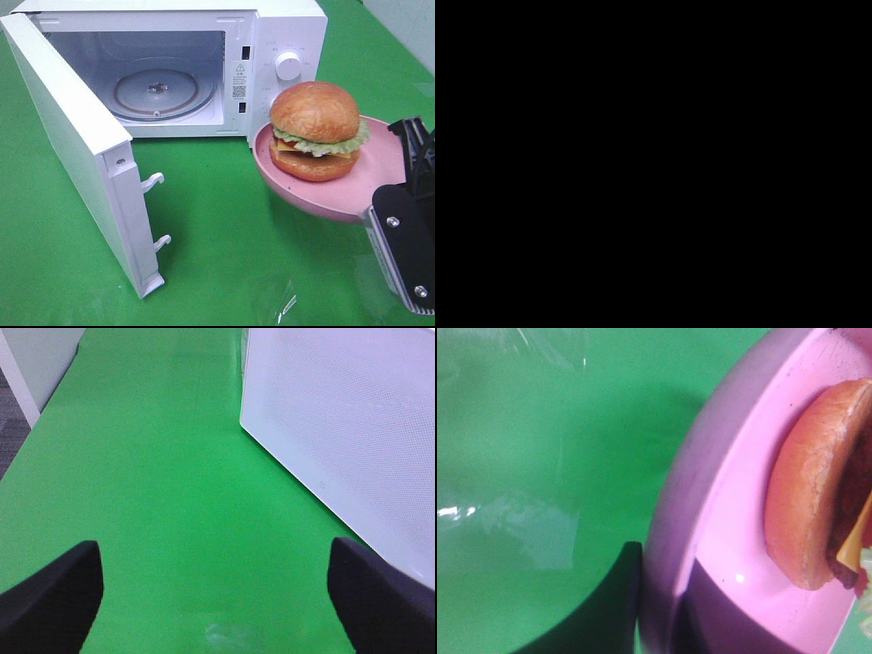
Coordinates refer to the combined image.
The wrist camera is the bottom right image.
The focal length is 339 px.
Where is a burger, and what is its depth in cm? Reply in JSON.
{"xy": [807, 498], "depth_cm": 13.9}
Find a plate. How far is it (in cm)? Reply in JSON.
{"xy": [736, 532], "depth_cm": 14.5}
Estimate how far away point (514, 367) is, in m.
0.19
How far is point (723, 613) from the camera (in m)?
0.08
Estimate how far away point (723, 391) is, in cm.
9.5
